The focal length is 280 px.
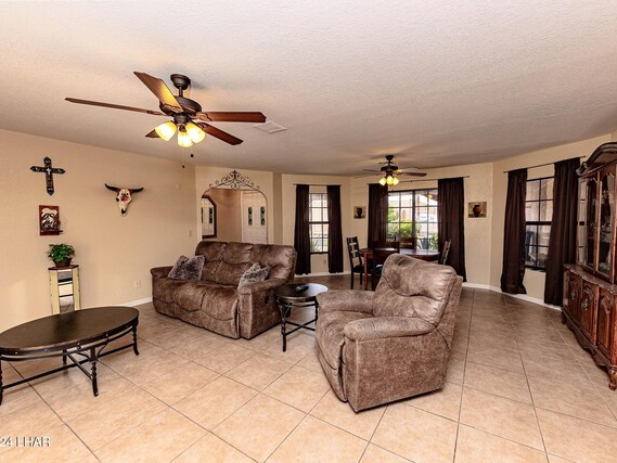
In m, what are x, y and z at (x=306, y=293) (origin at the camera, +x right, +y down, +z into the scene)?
(-0.02, 0.68, 3.09)

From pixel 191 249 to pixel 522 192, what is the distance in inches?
244

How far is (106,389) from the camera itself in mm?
2407

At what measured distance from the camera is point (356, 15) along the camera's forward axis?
1.48 metres

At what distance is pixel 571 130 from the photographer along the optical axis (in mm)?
3336

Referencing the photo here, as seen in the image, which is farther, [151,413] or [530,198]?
[530,198]

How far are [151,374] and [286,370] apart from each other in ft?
4.06

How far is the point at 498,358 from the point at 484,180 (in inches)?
151

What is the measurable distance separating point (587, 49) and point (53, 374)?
16.1 ft

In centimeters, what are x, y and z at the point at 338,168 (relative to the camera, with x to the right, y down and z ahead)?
(65, -133, 586)

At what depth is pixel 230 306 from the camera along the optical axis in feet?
10.7

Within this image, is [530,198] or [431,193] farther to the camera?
[431,193]

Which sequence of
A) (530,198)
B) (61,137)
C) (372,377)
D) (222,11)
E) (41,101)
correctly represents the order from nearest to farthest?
(222,11) < (372,377) < (41,101) < (61,137) < (530,198)

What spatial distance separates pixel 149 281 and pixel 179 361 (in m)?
2.58

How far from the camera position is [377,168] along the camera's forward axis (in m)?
5.57

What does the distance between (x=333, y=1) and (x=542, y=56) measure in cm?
151

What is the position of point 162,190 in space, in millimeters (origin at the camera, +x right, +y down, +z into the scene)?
(-2591, -734, 5073)

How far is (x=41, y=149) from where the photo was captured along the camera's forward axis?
12.3ft

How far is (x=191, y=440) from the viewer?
71.9 inches

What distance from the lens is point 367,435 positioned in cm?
181

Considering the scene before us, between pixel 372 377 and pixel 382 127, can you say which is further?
pixel 382 127

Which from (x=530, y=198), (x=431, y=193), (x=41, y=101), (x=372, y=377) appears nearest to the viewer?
(x=372, y=377)

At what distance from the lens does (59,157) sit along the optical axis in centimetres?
392
